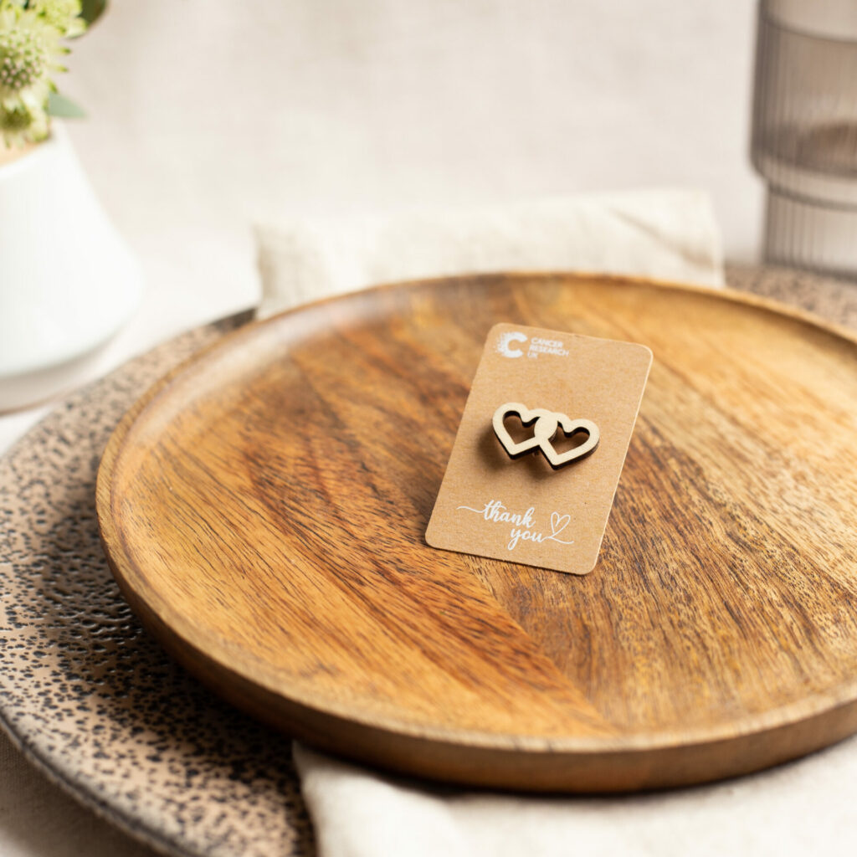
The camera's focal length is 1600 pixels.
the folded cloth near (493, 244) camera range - 67.6cm.
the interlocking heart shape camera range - 49.2cm.
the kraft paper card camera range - 49.0cm.
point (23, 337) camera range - 62.6cm.
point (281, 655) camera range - 44.4cm.
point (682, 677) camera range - 43.9cm.
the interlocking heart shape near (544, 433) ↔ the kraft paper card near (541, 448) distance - 0.5cm.
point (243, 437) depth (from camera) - 54.1cm.
